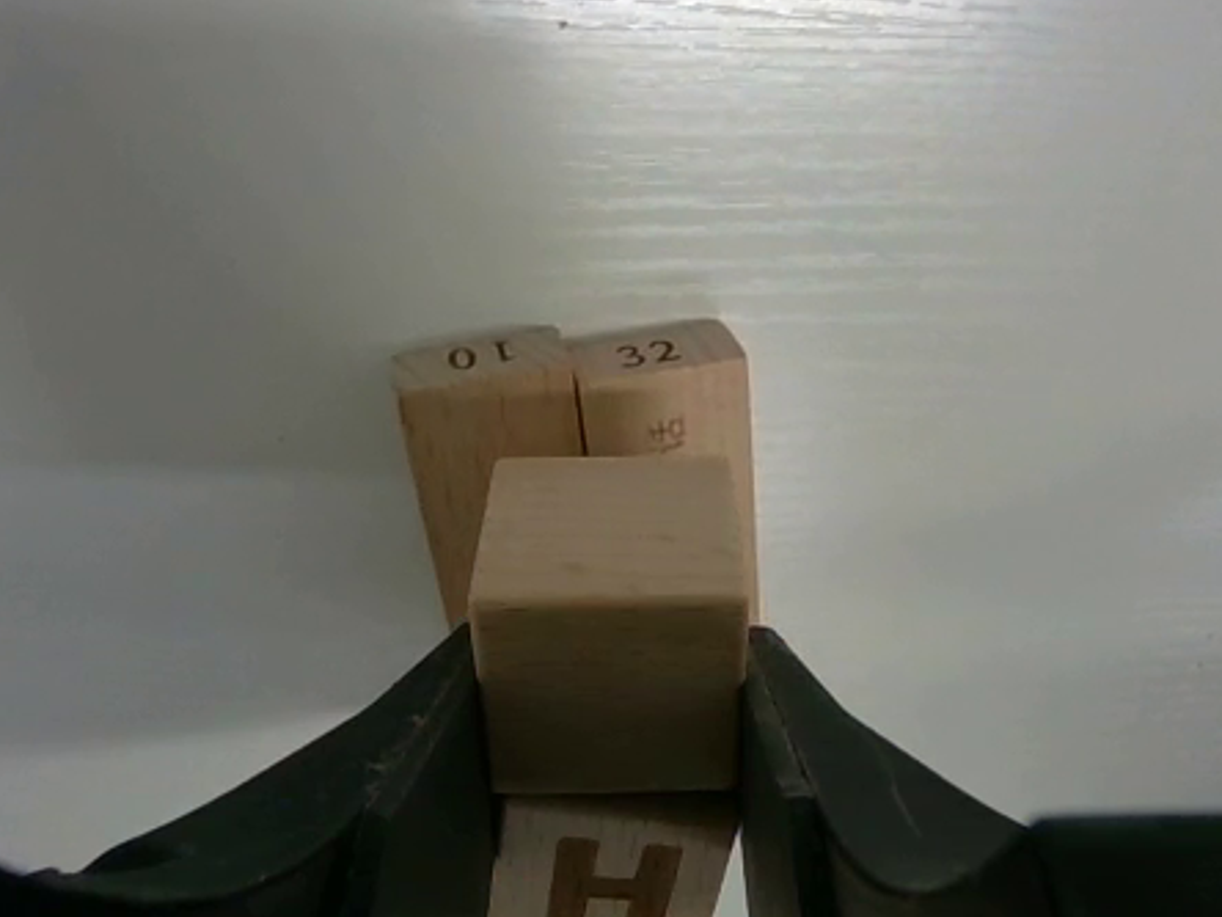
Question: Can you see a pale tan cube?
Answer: Yes

